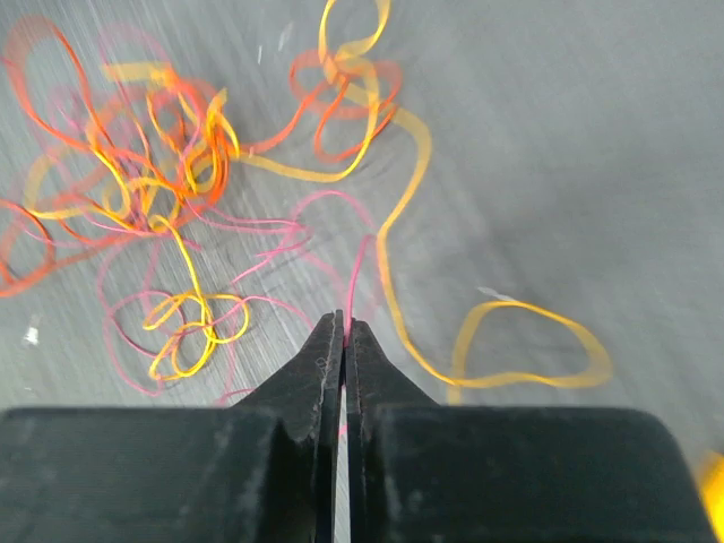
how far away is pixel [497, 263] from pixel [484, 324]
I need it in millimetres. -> Approx. 32 millimetres
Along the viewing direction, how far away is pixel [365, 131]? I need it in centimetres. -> Approx. 26 centimetres
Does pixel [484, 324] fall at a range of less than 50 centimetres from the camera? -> Yes
